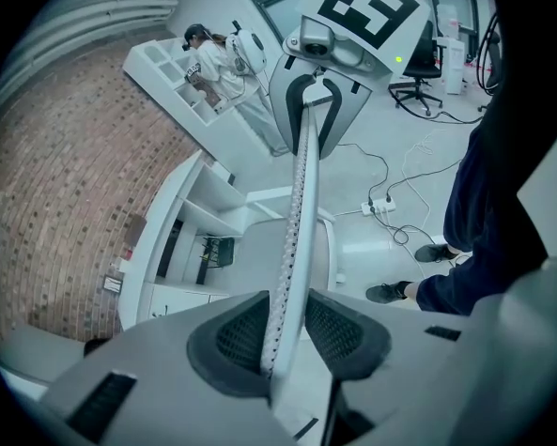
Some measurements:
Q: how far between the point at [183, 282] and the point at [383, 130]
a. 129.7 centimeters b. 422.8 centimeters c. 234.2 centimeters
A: c.
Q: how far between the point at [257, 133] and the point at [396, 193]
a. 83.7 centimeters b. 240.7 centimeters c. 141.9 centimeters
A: c.
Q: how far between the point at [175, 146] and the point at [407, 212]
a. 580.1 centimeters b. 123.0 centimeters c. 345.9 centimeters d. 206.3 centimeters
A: d.
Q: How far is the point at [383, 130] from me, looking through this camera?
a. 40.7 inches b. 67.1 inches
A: a.
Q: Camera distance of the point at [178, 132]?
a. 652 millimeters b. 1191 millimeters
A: b.
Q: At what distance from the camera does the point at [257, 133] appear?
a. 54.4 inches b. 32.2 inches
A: a.
